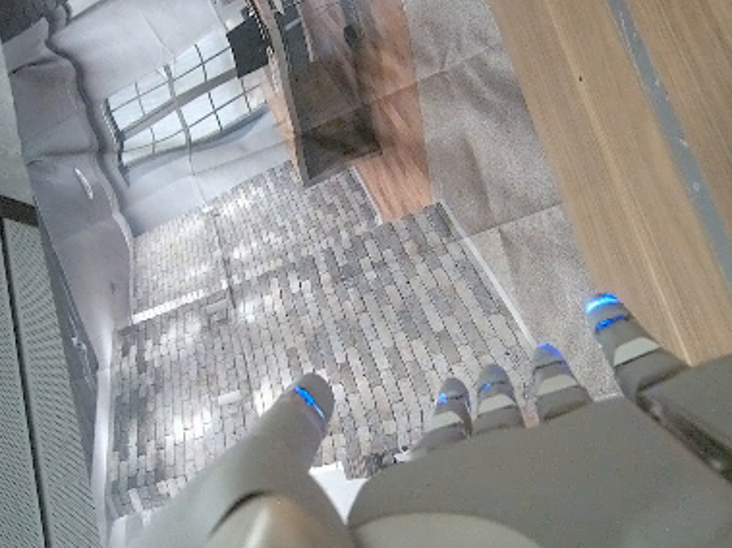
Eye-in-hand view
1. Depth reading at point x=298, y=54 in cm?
69.1
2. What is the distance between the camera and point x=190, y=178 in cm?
70.4
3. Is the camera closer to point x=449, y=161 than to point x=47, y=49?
Yes
